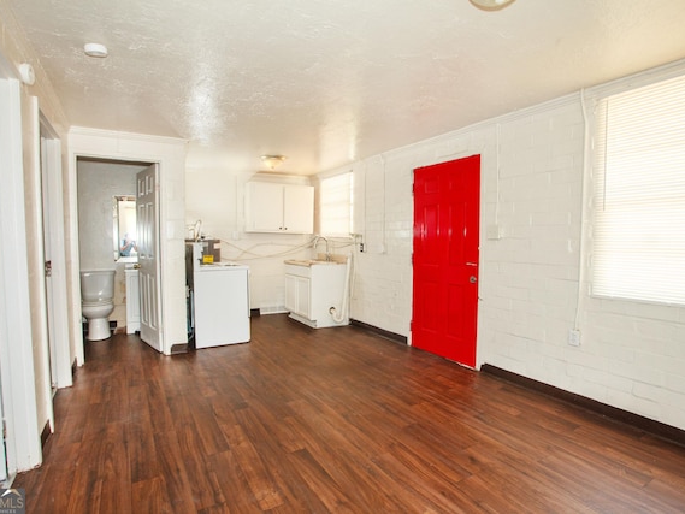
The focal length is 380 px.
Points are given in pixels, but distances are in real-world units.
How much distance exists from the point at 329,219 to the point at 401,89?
352cm

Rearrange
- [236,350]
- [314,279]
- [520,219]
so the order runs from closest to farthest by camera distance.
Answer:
[520,219], [236,350], [314,279]

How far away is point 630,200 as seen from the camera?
8.58ft

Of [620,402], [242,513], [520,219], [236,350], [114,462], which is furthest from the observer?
[236,350]

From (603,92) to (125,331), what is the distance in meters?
5.66

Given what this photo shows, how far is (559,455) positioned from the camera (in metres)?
2.25

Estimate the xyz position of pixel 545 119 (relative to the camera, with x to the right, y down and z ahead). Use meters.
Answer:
(1.63, -1.10, 3.08)

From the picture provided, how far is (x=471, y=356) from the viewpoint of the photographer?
147 inches

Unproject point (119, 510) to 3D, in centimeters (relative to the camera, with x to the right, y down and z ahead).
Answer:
(-103, 117, 172)

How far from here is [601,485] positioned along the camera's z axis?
1.99 m

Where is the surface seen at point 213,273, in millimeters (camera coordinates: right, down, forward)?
(-1482, 193, 4288)

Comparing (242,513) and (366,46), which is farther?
(366,46)

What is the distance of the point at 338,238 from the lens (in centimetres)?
586

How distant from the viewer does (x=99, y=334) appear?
14.9 ft

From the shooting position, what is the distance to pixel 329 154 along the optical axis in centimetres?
487

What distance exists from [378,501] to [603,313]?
209 cm

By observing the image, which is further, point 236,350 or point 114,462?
point 236,350

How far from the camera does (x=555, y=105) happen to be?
9.79 ft

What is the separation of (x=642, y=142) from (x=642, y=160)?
0.39 ft

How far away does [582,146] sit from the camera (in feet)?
9.33

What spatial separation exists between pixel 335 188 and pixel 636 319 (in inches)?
167

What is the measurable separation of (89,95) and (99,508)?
109 inches
